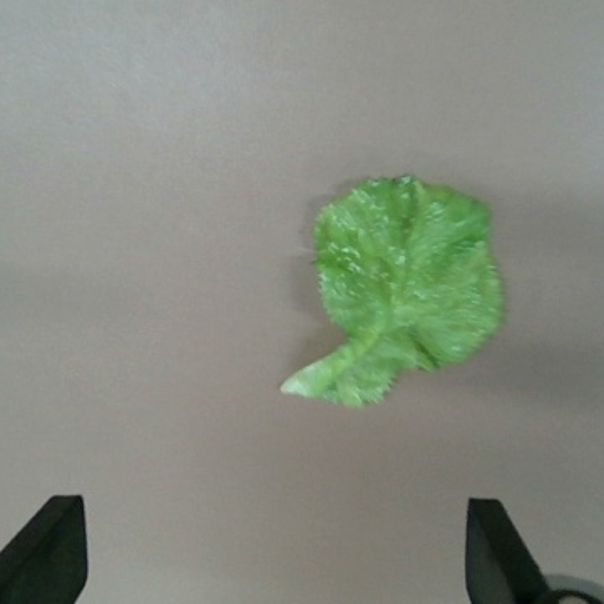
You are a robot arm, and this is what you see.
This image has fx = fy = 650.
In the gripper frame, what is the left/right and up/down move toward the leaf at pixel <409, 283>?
right by 0.067 m and up by 0.045 m
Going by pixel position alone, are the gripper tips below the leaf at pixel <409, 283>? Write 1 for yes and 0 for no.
1
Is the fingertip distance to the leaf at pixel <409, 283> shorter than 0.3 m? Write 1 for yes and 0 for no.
1
